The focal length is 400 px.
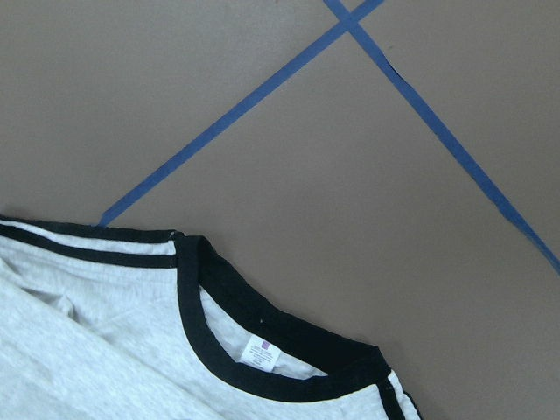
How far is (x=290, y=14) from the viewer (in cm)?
32.8

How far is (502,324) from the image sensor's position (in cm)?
29.4

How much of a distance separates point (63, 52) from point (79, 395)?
0.940 feet

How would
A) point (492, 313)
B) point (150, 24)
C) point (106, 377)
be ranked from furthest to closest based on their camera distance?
point (150, 24), point (106, 377), point (492, 313)

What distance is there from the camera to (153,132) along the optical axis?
0.34 m

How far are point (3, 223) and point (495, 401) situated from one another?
41.1cm

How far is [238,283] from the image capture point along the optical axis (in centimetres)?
31.4

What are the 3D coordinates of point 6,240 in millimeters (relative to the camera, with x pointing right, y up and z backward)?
(-232, -27, -341)

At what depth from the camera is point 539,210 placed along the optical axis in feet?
0.97

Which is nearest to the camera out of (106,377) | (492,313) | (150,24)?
(492,313)

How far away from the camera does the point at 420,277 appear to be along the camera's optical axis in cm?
30.4

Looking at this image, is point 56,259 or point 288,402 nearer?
point 288,402

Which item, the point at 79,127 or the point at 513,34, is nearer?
the point at 513,34

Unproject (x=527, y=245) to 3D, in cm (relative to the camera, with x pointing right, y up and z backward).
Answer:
(18.0, -2.7, -29.6)

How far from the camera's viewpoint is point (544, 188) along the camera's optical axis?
297mm

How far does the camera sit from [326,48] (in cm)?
32.3

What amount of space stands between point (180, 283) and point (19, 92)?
0.718 feet

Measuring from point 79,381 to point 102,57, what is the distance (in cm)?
26.8

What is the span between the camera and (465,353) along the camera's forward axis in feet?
0.97

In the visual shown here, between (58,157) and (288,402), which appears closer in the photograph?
(288,402)

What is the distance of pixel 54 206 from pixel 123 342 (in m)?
0.13

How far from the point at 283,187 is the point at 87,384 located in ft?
0.73

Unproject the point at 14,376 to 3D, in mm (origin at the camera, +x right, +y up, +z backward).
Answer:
(-221, -139, -334)
